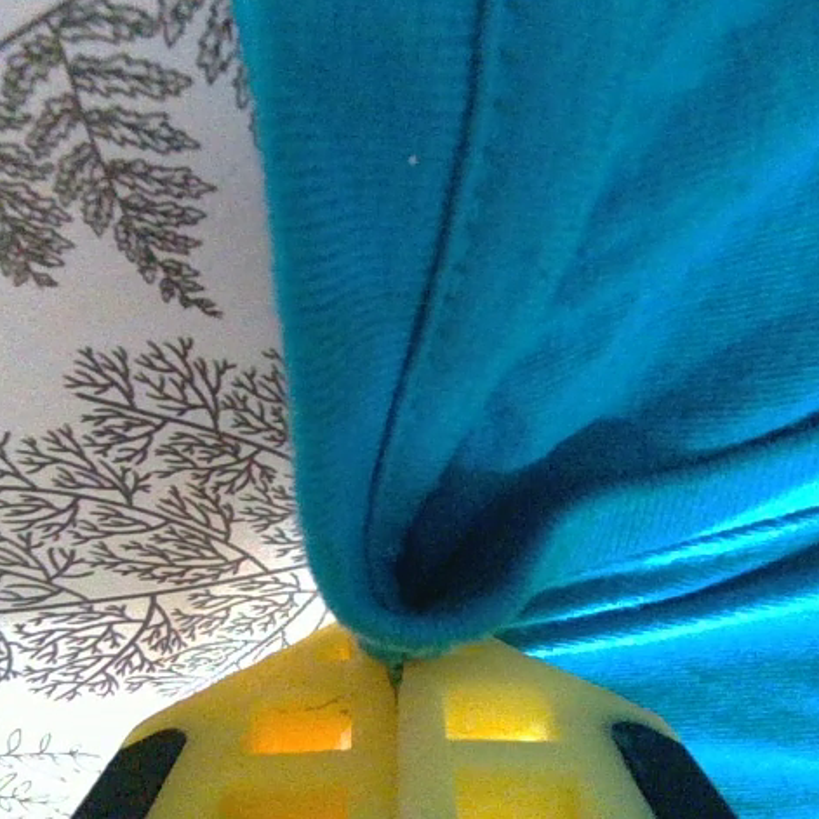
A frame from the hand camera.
- For a student exercise: find the displacement, in the gripper frame, from the fingertips to the shirt @ 553,332.
- right: 0.02 m / up: 0.05 m / back: 0.00 m
